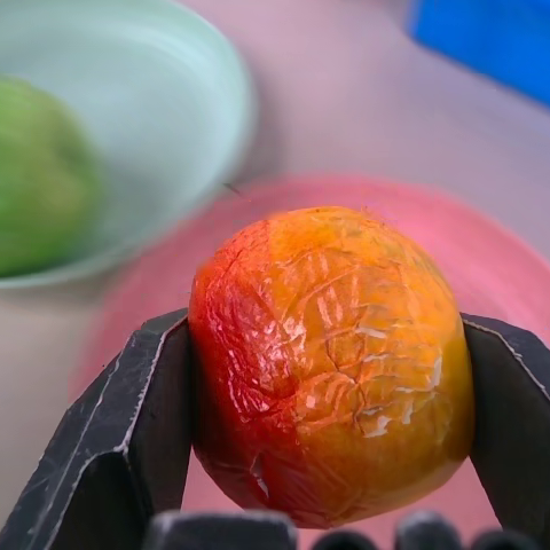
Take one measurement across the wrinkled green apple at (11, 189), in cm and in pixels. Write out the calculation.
Actual span: about 6.7 cm
Edge pixels: (11, 78), (11, 274)
Span in pixels = 274 - 78 = 196 px
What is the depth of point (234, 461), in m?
0.08
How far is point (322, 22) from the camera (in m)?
0.29
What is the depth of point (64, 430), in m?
0.06
